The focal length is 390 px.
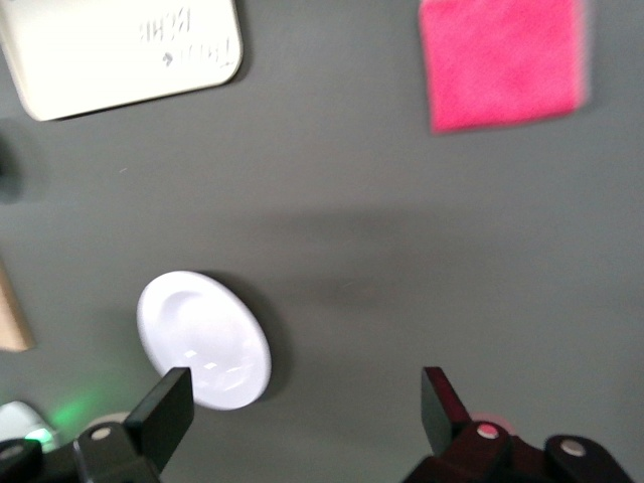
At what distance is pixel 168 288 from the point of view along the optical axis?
21.36 inches

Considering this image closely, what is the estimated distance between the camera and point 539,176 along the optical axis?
0.350 metres

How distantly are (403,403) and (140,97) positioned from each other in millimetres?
507

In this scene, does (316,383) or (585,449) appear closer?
(585,449)

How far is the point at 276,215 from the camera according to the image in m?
0.470

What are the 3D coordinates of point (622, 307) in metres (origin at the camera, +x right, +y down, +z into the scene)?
(0.276, 0.060, 0.358)

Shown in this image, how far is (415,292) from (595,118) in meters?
0.231

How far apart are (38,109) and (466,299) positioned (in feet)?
2.057

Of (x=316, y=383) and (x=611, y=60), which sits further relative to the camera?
(x=316, y=383)

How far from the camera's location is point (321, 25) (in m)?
0.380

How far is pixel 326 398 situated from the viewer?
1.750 feet

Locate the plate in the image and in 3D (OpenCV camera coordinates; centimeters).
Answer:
(204, 340), at (-17.9, 14.5, 57.7)

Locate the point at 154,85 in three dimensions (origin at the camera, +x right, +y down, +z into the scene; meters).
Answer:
(-0.210, -0.194, 0.474)

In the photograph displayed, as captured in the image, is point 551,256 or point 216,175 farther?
point 216,175

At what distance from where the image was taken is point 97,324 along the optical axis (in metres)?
0.687

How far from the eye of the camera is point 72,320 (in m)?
0.714

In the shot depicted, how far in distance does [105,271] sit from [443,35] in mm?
593

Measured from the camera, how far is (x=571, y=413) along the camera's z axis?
0.408 meters
